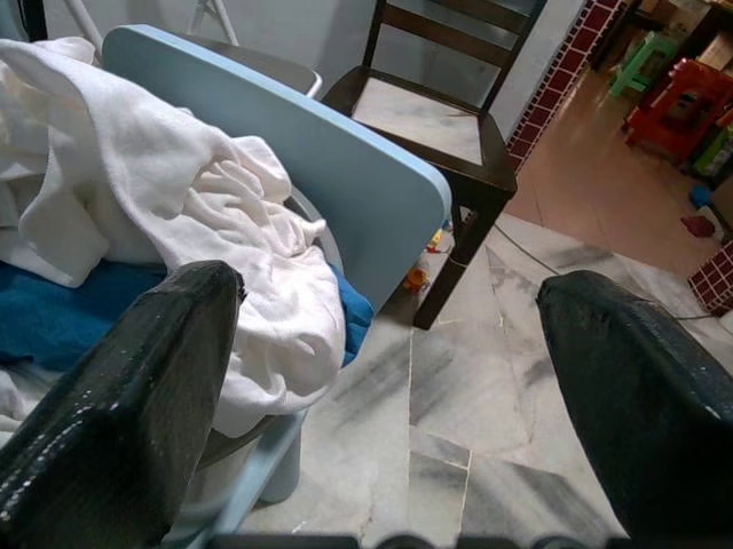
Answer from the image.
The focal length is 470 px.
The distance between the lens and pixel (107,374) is 61 millimetres.
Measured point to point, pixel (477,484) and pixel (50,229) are 880 millimetres apart.
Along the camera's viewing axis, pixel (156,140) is 208 millimetres out.
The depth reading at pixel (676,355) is 65 millimetres.
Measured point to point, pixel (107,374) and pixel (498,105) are 1290 millimetres apart.
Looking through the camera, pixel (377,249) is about 435 millimetres away.
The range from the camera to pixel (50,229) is 205 millimetres.
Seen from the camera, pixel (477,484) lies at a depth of 890 millimetres.
